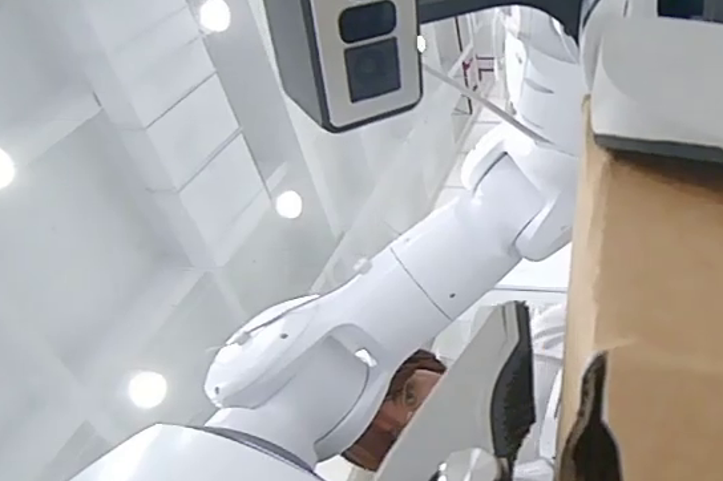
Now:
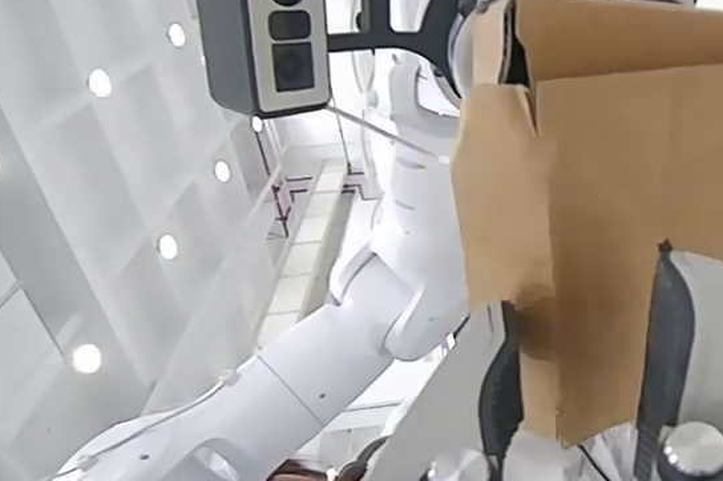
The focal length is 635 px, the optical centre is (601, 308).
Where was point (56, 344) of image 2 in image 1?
[266, 188]
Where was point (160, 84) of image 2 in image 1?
out of view
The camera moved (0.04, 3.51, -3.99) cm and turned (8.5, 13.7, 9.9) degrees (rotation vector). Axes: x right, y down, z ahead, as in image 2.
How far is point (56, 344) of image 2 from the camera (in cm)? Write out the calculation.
Match in image 1: (266, 188)
Lens distortion: too large to triangulate
Depth ~ 412.8 cm
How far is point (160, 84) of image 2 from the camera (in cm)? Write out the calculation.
Match in image 1: out of view, so can't triangulate
Depth ~ 536.7 cm
